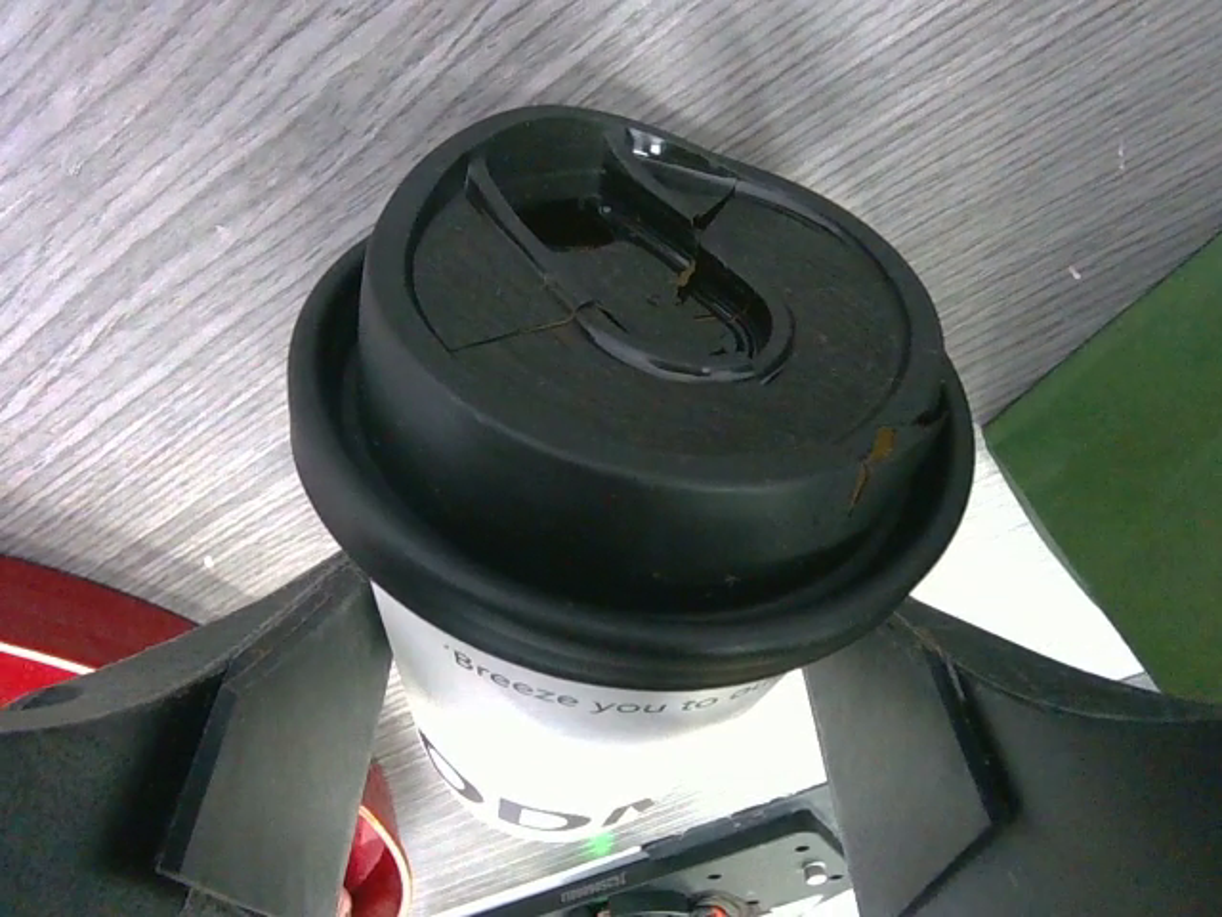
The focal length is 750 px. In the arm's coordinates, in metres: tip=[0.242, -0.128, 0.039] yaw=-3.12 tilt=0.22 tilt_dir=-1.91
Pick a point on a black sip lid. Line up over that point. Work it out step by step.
Black sip lid: at (617, 381)
Going straight down, the gripper lands at: (595, 554)
Gap right in the image: about -0.001 m
Gap up in the image: about 0.065 m
Image right, in the arm's axes = (cos(yaw), sin(yaw)) = (cos(-3.12), sin(-3.12)) = (-1.000, -0.022)
Image up, in the arm's axes = (-sin(yaw), cos(yaw)) = (0.022, -1.000)
Move = gap right * image right + gap up * image up = -0.001 * (-1.000, -0.022) + 0.065 * (0.022, -1.000) = (0.002, -0.065) m
Target = tip + move = (0.242, -0.128) + (0.002, -0.065) = (0.244, -0.193) m
Distance to move = sqrt(0.002^2 + (-0.065)^2) = 0.065 m
Lined up already (within 0.02 m)? 0.065 >= 0.02, so no
